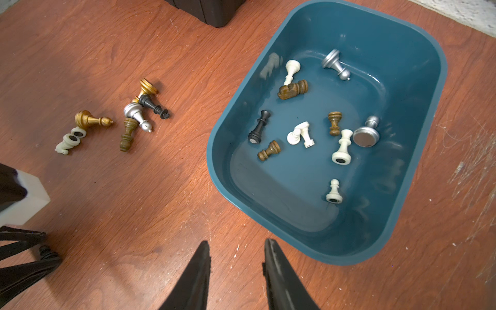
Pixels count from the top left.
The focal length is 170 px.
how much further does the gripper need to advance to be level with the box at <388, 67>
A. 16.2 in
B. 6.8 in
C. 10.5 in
B.
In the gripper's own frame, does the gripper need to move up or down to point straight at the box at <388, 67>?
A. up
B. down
A.
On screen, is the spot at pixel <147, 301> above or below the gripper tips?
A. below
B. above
A.
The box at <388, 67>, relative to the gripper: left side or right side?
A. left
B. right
B.
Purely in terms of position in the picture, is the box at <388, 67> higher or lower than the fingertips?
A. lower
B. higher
B.
